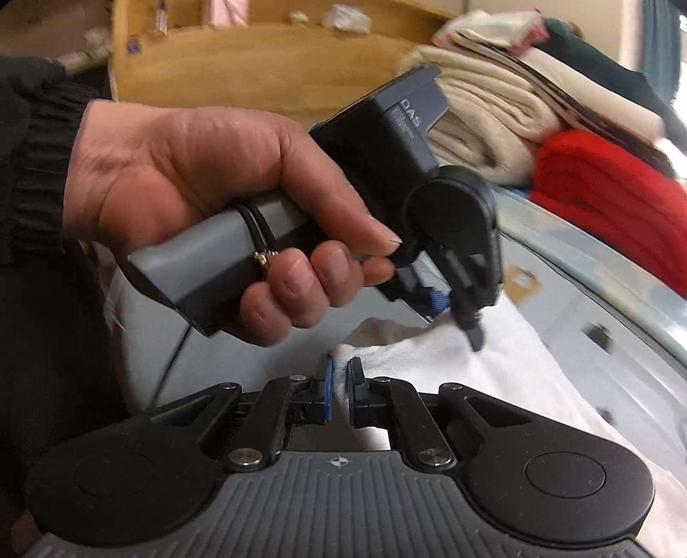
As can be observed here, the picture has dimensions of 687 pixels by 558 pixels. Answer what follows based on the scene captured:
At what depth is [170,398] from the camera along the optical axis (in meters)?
0.276

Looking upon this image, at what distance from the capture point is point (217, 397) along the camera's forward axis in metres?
0.081

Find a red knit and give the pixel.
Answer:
[610, 206]

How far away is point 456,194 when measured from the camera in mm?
149

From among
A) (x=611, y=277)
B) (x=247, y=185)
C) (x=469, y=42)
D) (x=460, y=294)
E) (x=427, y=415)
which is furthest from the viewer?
(x=469, y=42)

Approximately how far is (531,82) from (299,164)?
0.979m

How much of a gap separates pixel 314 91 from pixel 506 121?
632 millimetres

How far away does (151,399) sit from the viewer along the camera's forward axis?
27.1cm

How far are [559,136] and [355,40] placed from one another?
29.32 inches

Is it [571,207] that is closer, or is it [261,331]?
[261,331]

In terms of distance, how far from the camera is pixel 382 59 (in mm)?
968

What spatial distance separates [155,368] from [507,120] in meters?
1.004

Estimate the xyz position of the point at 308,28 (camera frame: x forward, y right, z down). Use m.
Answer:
(0.785, -0.107, -0.841)

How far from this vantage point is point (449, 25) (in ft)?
2.783

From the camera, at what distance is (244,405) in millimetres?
85

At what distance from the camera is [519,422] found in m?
0.068

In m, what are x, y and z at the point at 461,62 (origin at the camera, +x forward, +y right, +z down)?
(0.809, 0.395, -0.744)

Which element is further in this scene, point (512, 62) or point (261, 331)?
point (512, 62)
